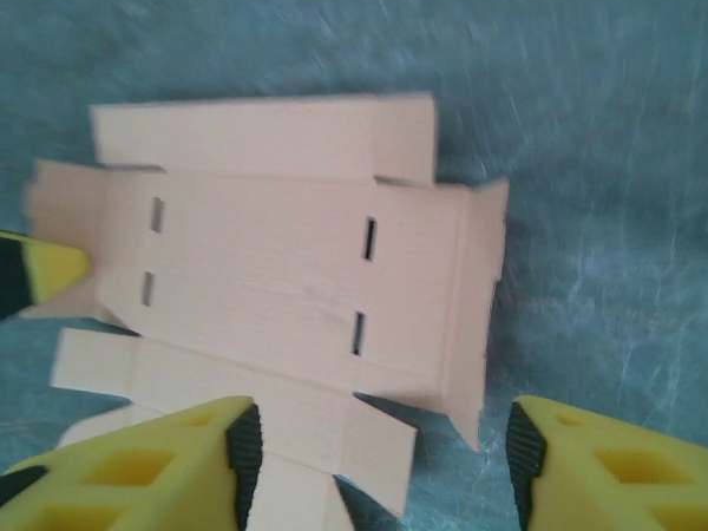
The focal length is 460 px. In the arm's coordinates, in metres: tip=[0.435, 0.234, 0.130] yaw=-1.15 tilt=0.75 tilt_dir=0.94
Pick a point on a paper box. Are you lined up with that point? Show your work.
Paper box: at (284, 253)
Going straight down, the gripper lands at: (494, 371)
Offset right in the picture ≈ -0.103 m
Offset up in the picture ≈ 0.056 m
Picture right, in the arm's axes = (cos(yaw), sin(yaw)) = (cos(-1.15), sin(-1.15)) = (0.408, -0.913)
Picture up, in the arm's axes = (-sin(yaw), cos(yaw)) = (0.913, 0.408)
Move = offset right × picture right + offset up × picture up = -0.103 × (0.408, -0.913) + 0.056 × (0.913, 0.408) = (0.009, 0.117) m
Target = tip + move = (0.435, 0.234) + (0.009, 0.117) = (0.444, 0.351) m
Distance to move = √(0.009² + 0.117²) = 0.117 m
Lined up (within 0.02 m)? 0.117 ≥ 0.02, so no
